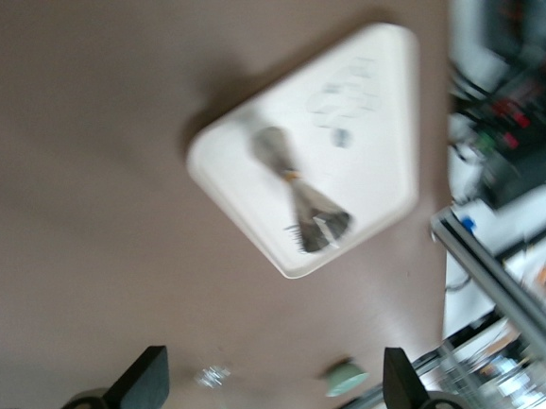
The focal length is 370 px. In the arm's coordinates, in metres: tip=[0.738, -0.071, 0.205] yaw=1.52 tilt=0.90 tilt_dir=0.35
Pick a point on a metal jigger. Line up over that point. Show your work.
Metal jigger: pixel (324, 221)
Where the gripper would land: (163, 124)
Error right in the picture ~ 0.081 m
Error up in the picture ~ -0.043 m
Picture right, in the arm's axes = (cos(yaw), sin(yaw)) = (cos(1.52), sin(1.52)) = (0.051, 0.999)
Picture up, in the arm's axes = (-sin(yaw), cos(yaw)) = (-0.999, 0.051)
Move = error right * picture right + error up * picture up = 0.081 * (0.051, 0.999) + (-0.043) * (-0.999, 0.051) = (0.047, 0.079) m
Target = tip + move = (0.738, -0.071) + (0.047, 0.079) = (0.785, 0.008) m
Distance to move = sqrt(0.047**2 + 0.079**2) = 0.092 m
Lined up already (within 0.02 m)? 0.092 >= 0.02, so no
